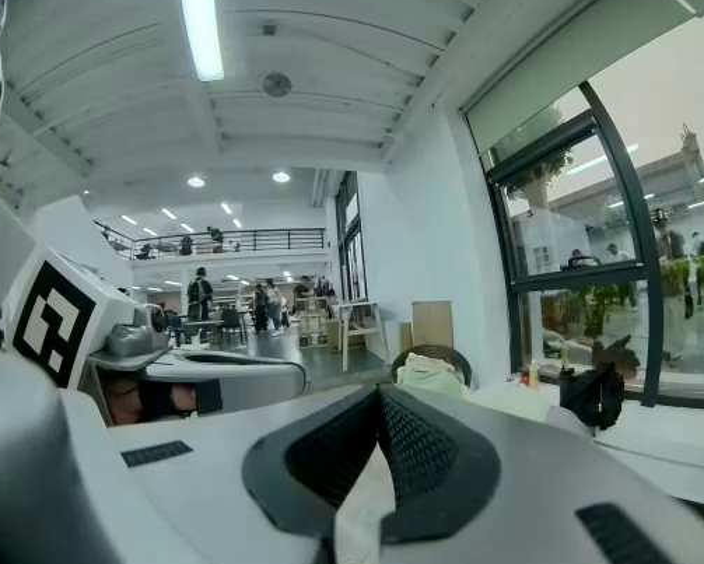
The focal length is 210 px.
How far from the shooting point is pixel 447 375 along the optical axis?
1.18m

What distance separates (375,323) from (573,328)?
1.88 m

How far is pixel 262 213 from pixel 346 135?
3930 mm

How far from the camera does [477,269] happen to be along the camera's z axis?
4.081 feet

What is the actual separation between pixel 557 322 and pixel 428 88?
212.1 cm

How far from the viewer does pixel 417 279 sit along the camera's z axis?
2.03 m

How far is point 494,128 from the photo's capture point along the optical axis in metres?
1.14

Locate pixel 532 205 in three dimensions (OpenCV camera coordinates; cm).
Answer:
(119.3, -52.1, 106.3)

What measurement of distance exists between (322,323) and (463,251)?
2.85 metres

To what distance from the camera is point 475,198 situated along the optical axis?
129.5cm

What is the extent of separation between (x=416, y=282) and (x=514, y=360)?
114.9 cm

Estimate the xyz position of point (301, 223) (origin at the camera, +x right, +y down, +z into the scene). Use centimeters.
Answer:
(-135.6, -155.3, 549.3)

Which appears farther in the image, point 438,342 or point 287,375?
point 438,342

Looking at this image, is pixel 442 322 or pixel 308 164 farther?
pixel 308 164

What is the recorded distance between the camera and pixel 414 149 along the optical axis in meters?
1.85

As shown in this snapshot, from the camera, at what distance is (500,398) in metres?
0.88

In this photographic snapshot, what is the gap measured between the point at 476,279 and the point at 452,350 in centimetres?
56.3

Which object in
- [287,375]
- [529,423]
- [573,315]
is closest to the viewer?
[529,423]

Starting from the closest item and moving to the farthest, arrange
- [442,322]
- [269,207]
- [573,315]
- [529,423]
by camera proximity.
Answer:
[529,423] < [573,315] < [442,322] < [269,207]

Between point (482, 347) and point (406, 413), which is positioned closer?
point (406, 413)

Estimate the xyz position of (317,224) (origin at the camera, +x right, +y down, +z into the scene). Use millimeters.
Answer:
(-959, -1539, 5590)

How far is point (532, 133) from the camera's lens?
0.91 metres

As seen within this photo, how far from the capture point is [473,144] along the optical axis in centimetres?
137.1
